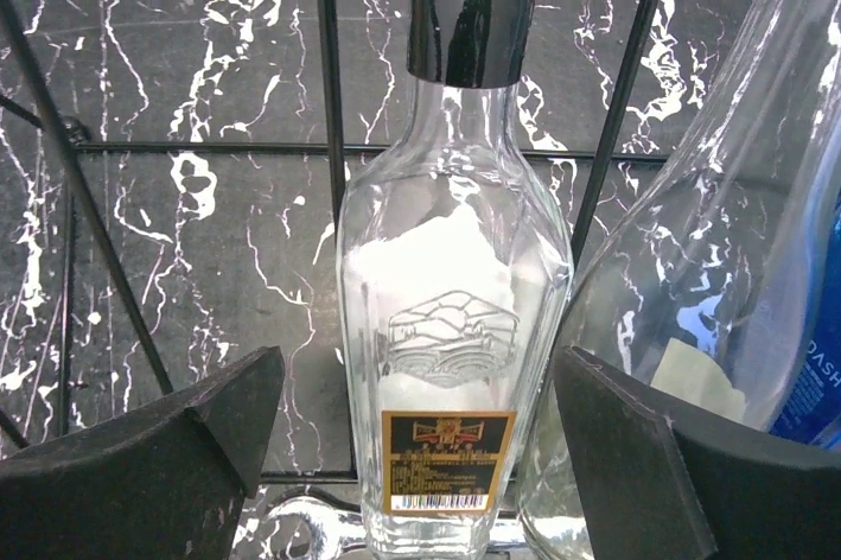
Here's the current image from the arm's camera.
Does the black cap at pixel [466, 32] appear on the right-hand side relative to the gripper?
yes

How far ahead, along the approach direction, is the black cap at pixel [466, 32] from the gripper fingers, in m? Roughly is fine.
about 0.04 m

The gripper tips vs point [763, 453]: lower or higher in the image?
higher

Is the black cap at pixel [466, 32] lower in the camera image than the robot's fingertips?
no

